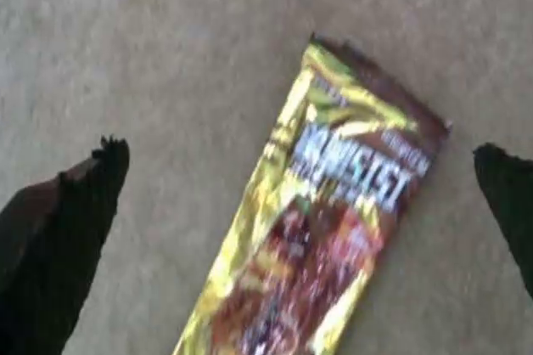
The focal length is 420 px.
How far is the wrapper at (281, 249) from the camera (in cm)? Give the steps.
Actual size ≈ 7.3 cm
Edge pixels: (231, 226), (365, 287)
Size in pixels = √((365 − 231)² + (287 − 226)²) = 147 px
Depth = focal length × actual size / size in pixels = 420 × 7.3 / 147 = 20.9 cm
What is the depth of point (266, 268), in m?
0.22
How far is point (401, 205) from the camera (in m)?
0.20
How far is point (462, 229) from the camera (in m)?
0.20
